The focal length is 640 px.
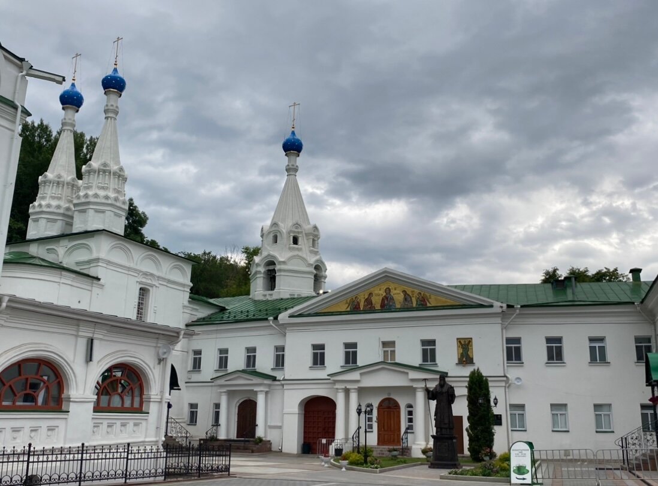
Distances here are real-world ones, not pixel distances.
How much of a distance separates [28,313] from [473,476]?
13.0 m

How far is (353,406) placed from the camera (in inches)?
1208

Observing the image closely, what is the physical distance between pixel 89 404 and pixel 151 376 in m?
2.44

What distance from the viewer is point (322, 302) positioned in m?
33.5

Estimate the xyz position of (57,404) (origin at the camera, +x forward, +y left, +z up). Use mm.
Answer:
(15711, 6626, -3938)

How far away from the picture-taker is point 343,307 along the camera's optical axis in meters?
33.1

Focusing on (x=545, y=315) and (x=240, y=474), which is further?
(x=545, y=315)

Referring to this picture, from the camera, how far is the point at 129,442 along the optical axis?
1730cm

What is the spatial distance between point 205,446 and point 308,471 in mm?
5087

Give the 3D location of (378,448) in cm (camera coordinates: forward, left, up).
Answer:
(2939, -225, -939)

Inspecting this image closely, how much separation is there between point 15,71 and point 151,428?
10202 mm

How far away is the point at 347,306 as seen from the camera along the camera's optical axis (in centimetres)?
3300

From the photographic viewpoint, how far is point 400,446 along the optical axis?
29500mm

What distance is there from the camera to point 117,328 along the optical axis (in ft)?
56.7

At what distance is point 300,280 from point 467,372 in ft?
49.6

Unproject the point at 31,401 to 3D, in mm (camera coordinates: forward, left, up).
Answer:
(15109, 6976, -3716)

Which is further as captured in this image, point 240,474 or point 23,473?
point 240,474

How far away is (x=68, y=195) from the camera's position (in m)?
35.1

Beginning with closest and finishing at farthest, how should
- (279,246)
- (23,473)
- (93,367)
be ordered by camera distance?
(23,473) → (93,367) → (279,246)

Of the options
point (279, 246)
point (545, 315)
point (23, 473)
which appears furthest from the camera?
point (279, 246)

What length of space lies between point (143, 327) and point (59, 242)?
14.7m

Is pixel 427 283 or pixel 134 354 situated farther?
pixel 427 283

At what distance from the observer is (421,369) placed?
29562mm
